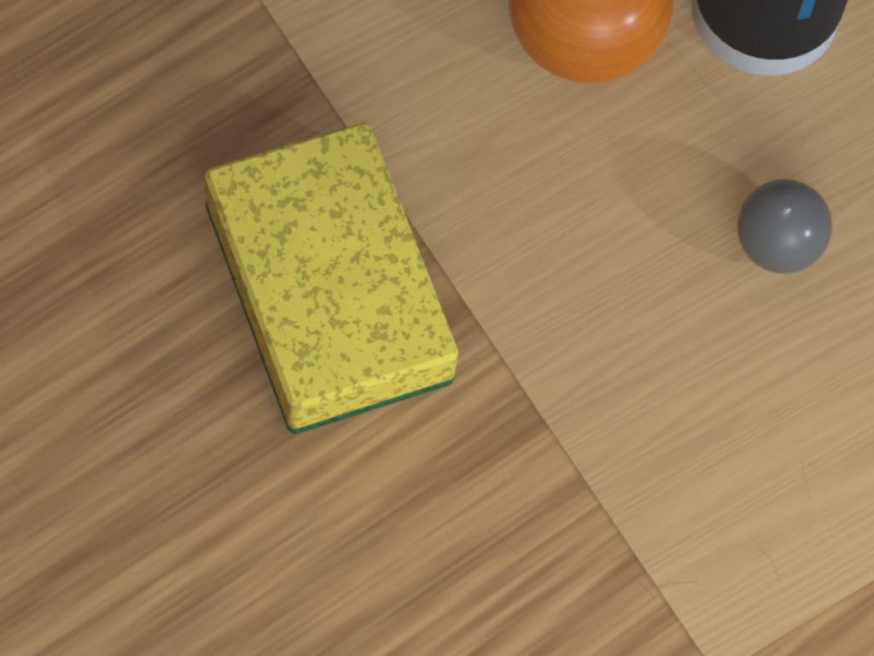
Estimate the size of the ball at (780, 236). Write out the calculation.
Real span ≈ 3.8 cm
Edge pixels: (769, 271), (799, 182)
Span in pixels = sqrt((799 - 769)^2 + (271 - 182)^2) = 94 px
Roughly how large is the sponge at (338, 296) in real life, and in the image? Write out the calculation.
Real span ≈ 11.2 cm
Edge pixels: (283, 146), (379, 407)
Span in pixels = sqrt((379 - 283)^2 + (407 - 146)^2) = 278 px
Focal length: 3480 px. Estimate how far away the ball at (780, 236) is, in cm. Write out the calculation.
Distance = focal length * real span / span in pixels = 3480 * 3.8 / 94 = 140.7 cm
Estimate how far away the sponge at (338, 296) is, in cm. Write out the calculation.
Distance = focal length * real span / span in pixels = 3480 * 11.2 / 278 = 140.2 cm
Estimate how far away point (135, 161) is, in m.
1.430
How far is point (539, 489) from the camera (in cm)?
138.8
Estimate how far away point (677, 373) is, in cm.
140.9
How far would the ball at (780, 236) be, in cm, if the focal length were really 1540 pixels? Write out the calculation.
Distance = focal length * real span / span in pixels = 1540 * 3.8 / 94 = 62.3 cm
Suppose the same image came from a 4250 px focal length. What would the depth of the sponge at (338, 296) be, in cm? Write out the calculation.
Distance = focal length * real span / span in pixels = 4250 * 11.2 / 278 = 171.2 cm
